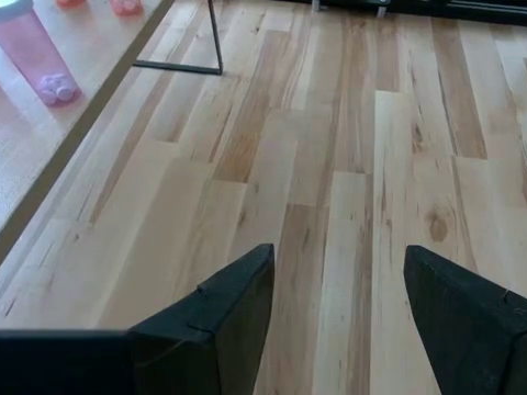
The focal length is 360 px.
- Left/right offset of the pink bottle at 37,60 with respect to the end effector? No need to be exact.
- Looks like 0.17 metres left.
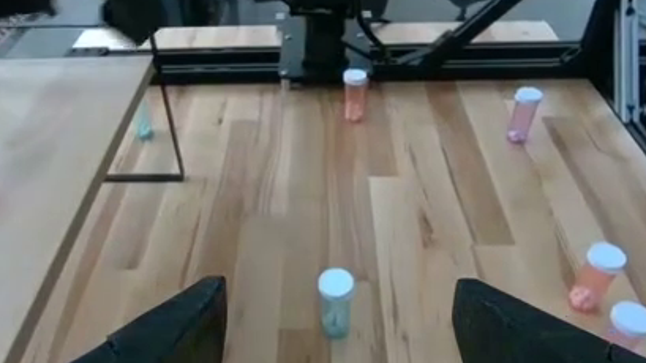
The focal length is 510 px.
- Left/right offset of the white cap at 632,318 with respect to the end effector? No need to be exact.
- Looks like 0.21 metres right.
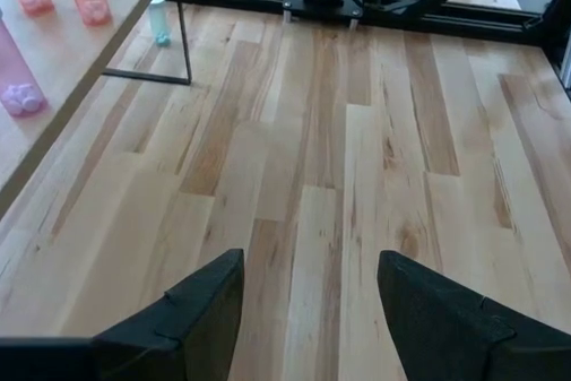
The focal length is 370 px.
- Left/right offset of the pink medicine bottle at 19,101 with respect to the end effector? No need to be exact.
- Looks like 0.17 metres left.
